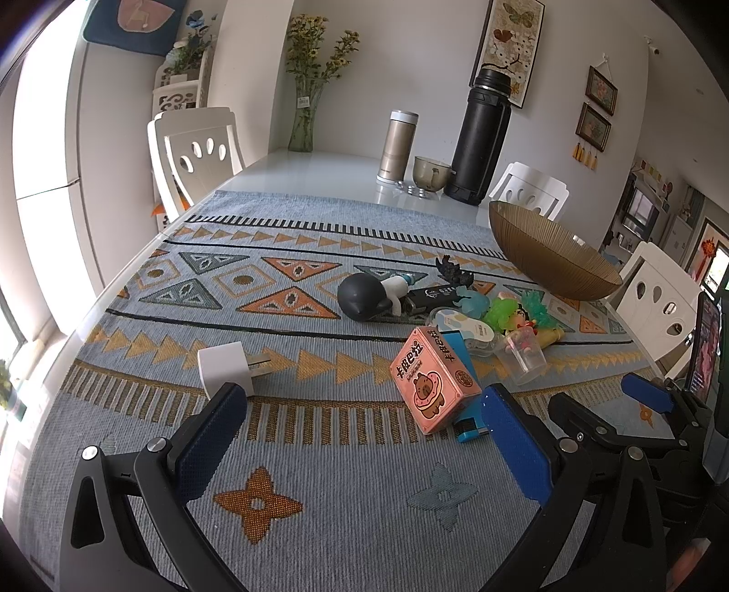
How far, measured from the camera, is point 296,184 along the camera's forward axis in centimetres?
51.4

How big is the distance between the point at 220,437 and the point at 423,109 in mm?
1145

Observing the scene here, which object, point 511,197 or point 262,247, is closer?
point 262,247

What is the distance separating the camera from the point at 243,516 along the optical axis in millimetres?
98

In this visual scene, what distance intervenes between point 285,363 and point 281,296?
7.4 cm

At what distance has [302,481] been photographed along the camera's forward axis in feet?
0.398

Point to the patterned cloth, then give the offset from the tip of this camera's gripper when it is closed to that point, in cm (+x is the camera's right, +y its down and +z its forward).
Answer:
[283, 456], offset (-4.2, 4.7, 0.0)

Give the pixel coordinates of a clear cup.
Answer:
(522,358)

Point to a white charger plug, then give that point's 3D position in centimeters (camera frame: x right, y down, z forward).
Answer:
(227, 369), at (-7.3, 3.6, 13.8)

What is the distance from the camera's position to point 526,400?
18.8 cm

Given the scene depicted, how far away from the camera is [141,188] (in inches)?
31.23

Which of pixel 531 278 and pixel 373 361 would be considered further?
pixel 531 278

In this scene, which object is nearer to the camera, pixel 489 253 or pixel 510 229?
pixel 510 229

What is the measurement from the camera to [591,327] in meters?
0.303

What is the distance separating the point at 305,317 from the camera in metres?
0.221

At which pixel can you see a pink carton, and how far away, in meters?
(433,380), 0.152 meters

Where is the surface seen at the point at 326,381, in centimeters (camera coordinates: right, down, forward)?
(-2.3, 5.1, 17.7)

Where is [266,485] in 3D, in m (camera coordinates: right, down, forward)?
(-0.048, 0.093, 0.115)

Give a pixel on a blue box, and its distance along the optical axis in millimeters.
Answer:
(472,417), 156 millimeters

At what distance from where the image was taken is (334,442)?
144 millimetres

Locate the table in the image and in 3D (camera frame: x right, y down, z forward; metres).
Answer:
(319, 169), at (-0.108, -0.351, 0.664)

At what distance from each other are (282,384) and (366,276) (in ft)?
0.348

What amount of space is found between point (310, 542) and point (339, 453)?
0.178ft
